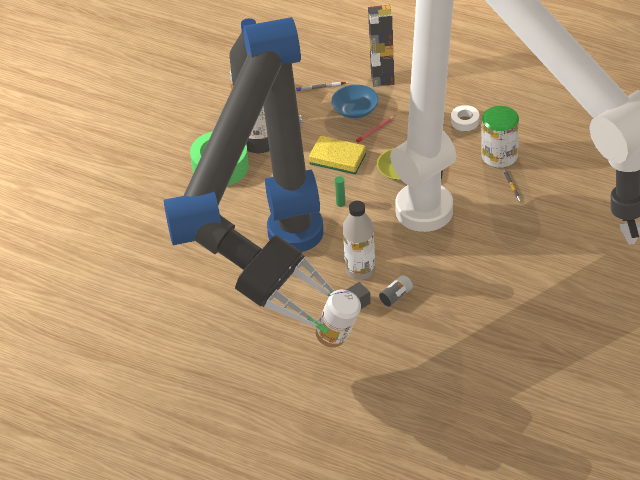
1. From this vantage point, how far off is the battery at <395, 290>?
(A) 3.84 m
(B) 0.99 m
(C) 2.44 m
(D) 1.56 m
(A) 3.84 m
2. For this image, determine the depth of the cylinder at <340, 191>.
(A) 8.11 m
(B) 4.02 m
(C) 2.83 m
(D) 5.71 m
(B) 4.02 m
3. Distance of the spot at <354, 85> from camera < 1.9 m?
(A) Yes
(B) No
(B) No
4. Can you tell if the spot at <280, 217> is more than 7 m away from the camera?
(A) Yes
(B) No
(B) No
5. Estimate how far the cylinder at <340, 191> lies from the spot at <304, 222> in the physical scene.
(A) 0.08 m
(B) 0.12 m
(B) 0.12 m
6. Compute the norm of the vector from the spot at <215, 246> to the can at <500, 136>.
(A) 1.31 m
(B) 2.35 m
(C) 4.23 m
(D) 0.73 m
(D) 0.73 m
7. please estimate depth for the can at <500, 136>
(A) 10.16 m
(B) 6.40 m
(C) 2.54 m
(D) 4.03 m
(D) 4.03 m
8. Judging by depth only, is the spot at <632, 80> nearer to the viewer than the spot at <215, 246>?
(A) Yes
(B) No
(B) No
